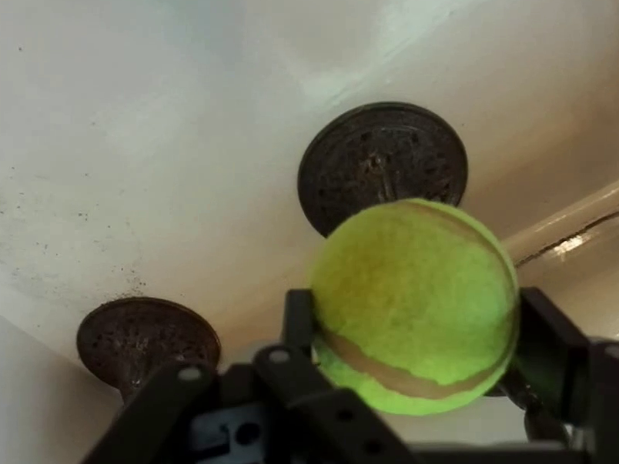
width of the green ball at 412,295 (millimeters) ... 52
depth reading for the green ball at 412,295 (millimeters) ... 138
